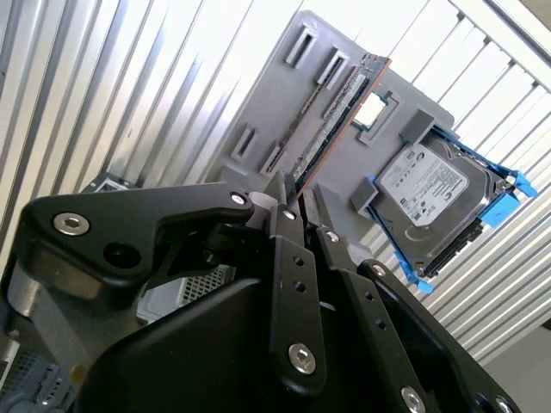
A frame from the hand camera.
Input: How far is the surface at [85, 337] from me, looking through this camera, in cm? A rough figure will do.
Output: 6 cm
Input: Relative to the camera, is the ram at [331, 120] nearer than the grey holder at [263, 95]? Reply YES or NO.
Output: YES
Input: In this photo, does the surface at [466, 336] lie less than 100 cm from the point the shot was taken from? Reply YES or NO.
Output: YES
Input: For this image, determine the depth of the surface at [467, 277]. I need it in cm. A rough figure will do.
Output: 50 cm
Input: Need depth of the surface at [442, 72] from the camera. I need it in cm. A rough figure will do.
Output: 36 cm
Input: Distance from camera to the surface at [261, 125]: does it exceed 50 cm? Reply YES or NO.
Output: NO
